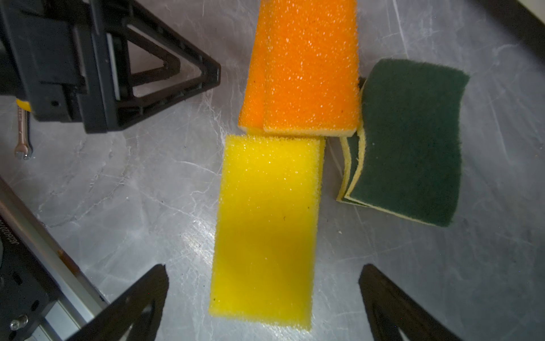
Query: Check whether the camera can see a grey floor. Answer yes or no.
Result: Yes
Query: Please verify whether the lens is less than 6.6 cm from pixel (458, 85). Answer yes or no.
Result: No
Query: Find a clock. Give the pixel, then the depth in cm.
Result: Not visible
